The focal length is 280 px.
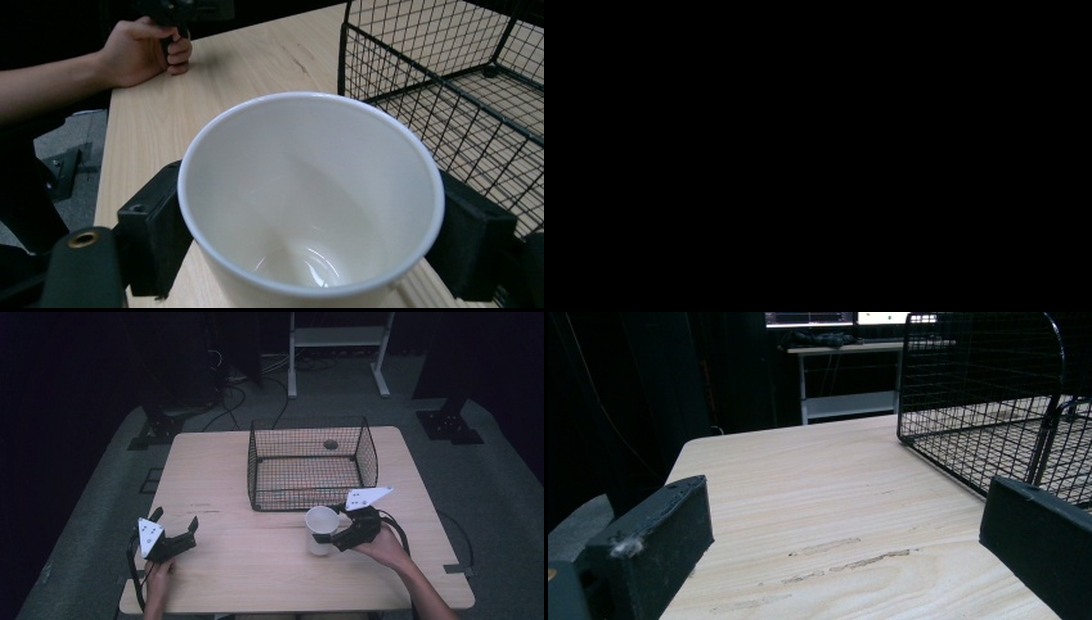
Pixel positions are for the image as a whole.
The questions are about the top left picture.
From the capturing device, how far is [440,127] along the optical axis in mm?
277

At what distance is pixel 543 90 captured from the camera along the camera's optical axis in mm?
292

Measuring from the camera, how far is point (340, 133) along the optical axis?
0.316 feet

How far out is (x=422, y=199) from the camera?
0.245ft

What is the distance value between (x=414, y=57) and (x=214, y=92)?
10.78 inches

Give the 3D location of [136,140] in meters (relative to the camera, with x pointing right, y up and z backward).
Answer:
(-0.154, 0.015, -0.317)

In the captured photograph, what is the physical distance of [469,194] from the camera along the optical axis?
0.069 metres

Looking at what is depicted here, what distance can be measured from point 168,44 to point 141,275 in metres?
0.374

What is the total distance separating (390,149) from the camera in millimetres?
86

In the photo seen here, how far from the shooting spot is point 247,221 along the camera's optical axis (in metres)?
0.113

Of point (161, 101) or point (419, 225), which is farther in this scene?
point (161, 101)

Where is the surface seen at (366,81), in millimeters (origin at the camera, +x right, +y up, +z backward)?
(118, 90, -346)

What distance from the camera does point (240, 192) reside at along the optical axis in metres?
0.103

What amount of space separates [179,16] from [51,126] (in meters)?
0.248

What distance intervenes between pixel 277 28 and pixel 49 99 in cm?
35.9

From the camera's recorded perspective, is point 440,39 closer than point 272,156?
No

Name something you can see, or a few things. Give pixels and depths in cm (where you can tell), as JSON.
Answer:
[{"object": "cup", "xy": [311, 212], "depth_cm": 12.6}, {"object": "basket", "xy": [449, 82]}]

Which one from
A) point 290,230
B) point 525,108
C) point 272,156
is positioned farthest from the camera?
point 525,108
